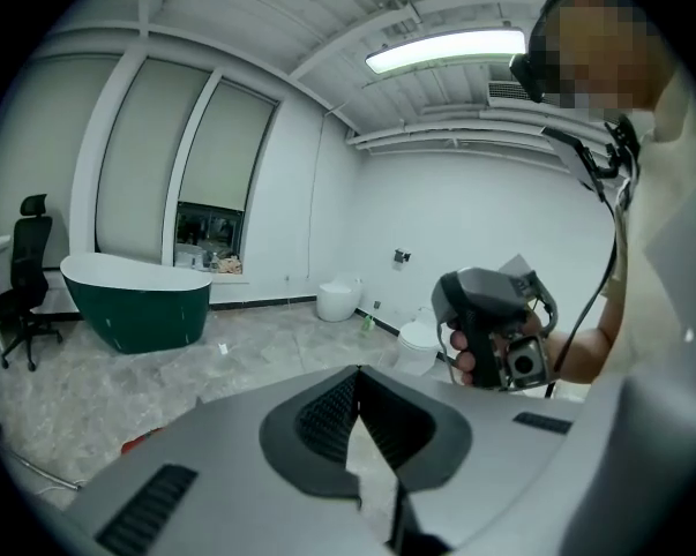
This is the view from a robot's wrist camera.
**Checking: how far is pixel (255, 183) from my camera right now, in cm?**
approximately 169.1 cm

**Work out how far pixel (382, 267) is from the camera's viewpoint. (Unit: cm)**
approximately 232.9 cm

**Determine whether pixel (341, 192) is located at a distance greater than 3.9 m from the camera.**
no

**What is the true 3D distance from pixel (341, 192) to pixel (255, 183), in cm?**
approximately 121.8 cm

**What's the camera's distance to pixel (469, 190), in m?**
approximately 1.609 m

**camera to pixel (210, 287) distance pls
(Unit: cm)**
approximately 127.1 cm

